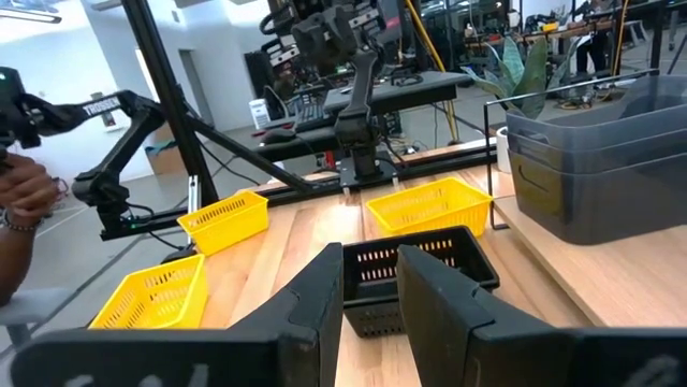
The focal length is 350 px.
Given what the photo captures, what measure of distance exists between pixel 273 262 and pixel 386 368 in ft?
0.90

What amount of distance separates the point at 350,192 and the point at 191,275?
0.36m

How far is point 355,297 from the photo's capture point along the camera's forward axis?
0.42 meters

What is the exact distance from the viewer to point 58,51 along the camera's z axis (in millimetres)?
3787

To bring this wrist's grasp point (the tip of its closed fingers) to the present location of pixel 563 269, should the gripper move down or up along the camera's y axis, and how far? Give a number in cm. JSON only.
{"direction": "down", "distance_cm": 5.4}

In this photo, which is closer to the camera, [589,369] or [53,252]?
[589,369]

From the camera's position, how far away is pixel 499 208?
0.47 metres

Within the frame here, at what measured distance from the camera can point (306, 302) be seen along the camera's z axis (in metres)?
0.07

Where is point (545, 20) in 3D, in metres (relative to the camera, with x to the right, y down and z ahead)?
(2.304, -1.963, 3.899)

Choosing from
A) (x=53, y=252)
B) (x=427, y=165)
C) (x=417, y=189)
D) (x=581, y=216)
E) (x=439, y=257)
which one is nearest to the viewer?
(x=581, y=216)

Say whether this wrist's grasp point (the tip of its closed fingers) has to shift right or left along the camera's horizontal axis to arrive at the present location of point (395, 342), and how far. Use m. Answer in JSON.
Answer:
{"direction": "right", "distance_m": 0.043}

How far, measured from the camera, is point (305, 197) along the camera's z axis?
2.504 ft

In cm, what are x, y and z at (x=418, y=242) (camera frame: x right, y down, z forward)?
(9.1, 5.8, 42.1)

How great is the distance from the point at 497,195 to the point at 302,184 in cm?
39.4

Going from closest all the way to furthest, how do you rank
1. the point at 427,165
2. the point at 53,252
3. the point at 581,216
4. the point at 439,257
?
the point at 581,216 < the point at 439,257 < the point at 427,165 < the point at 53,252

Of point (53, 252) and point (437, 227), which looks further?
point (53, 252)

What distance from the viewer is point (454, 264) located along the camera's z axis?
423mm

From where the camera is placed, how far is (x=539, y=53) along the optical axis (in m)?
0.55

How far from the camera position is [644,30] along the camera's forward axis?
3.37 m

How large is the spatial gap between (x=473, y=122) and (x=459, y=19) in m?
1.42

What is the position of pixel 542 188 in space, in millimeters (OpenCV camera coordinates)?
(212, -6, 366)

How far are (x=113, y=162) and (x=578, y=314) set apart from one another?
2.807ft

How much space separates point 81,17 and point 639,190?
504.9 cm

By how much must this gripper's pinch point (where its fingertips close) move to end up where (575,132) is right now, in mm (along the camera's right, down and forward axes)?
(202, -75, 205)

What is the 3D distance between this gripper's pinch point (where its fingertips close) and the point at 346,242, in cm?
45.1

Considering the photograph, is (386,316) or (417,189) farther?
(417,189)

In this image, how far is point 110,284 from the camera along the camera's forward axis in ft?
7.66
